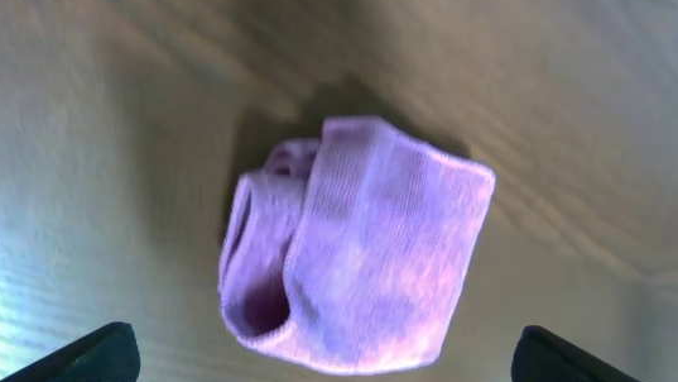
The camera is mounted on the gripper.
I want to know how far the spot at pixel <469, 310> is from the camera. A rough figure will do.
Roughly 31 centimetres.
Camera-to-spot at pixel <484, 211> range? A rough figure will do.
It's roughly 25 centimetres from the lens.
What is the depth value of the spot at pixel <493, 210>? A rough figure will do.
It's about 32 centimetres away.
